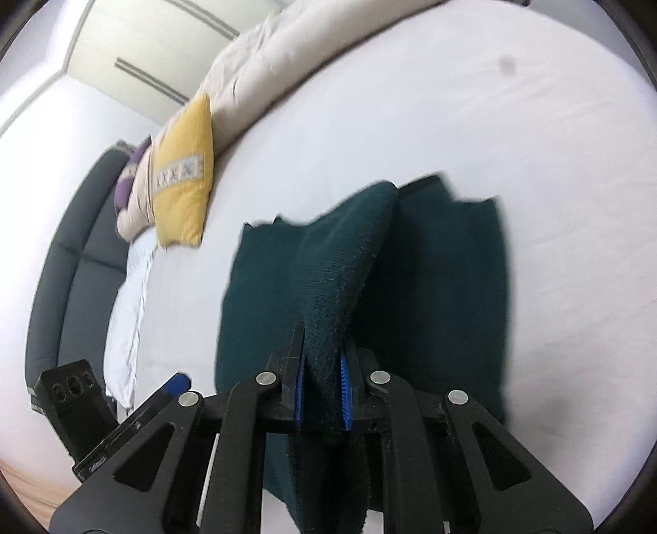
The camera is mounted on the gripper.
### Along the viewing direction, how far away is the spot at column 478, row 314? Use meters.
0.132 m

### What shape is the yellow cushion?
The yellow cushion looks roughly rectangular.

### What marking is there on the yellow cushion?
A pale grey patterned band

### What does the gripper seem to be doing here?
It seems to be picking up or folding a dark green piece of fabric on a bed.

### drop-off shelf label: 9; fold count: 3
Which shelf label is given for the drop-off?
The drop-off shelf label is 9.

